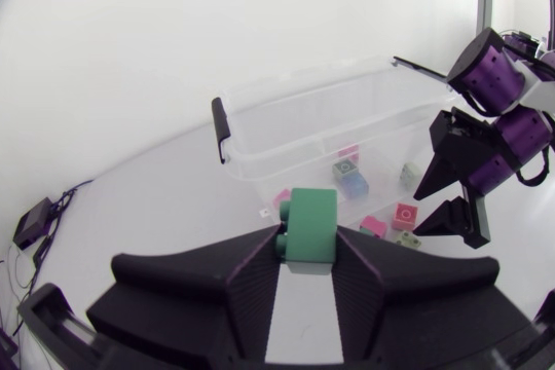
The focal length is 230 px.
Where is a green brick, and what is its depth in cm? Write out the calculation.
Position in the image: (312, 216)
Opposite edges: (287, 226), (336, 226)
Span in the image = 336 - 287 = 49 px
Real span ≈ 2.0 cm
Distance = focal length * real span / span in the image = 230 * 2.0 / 49 = 9.4 cm
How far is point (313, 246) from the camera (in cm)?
8.6
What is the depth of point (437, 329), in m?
0.033
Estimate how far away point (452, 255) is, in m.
0.251
